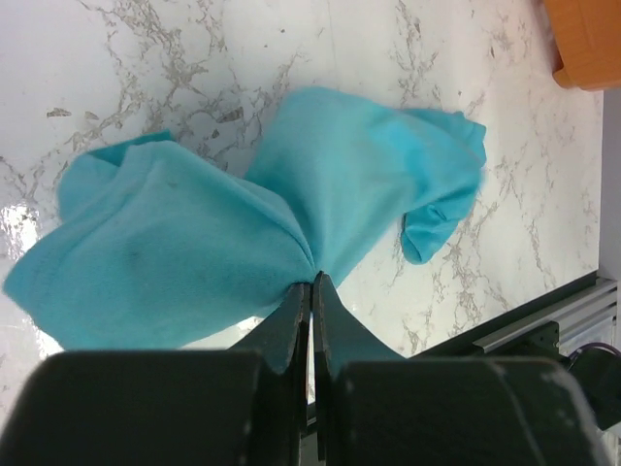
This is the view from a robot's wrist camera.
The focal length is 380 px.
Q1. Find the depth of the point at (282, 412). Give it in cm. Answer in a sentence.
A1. The depth of the point at (282, 412) is 5.2 cm.

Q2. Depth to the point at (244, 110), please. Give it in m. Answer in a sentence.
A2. The camera sees the point at (244, 110) at a depth of 0.332 m.

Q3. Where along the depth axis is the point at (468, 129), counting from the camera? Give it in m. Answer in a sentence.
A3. In camera coordinates, the point at (468, 129) has a depth of 0.445 m.

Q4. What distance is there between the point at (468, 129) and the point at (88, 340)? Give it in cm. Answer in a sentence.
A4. The point at (468, 129) and the point at (88, 340) are 42.9 cm apart.

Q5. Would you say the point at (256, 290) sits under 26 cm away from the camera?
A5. yes

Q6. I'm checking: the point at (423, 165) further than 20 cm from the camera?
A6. yes

